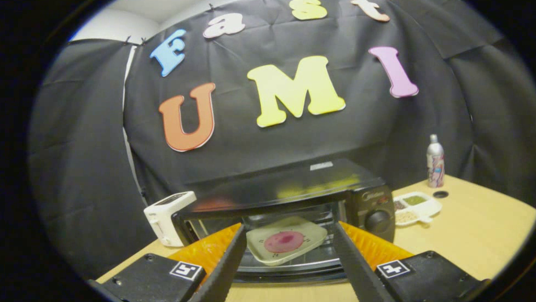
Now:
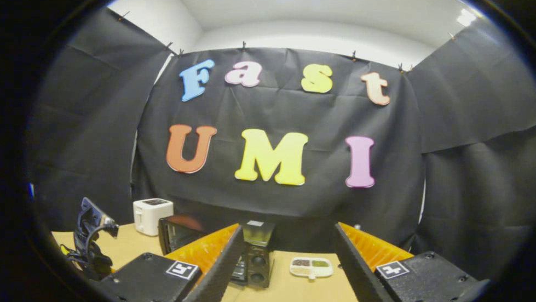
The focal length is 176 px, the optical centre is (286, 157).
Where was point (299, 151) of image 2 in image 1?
[323, 72]
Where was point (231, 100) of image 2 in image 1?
[219, 50]
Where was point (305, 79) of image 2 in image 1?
[296, 11]
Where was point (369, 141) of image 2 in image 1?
[393, 50]
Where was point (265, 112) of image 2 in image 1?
[265, 48]
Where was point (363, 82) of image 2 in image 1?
[356, 5]
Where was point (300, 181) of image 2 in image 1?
[341, 104]
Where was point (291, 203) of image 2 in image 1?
[341, 134]
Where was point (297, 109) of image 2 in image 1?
[300, 37]
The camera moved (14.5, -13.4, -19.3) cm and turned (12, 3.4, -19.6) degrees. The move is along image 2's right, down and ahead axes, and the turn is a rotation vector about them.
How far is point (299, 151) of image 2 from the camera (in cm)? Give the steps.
In image 1: (323, 72)
Lens distortion: too large to triangulate
Depth by eye ≈ 87.4 cm
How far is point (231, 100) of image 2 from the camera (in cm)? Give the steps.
In image 1: (219, 50)
Lens distortion: too large to triangulate
Depth by eye ≈ 92.7 cm
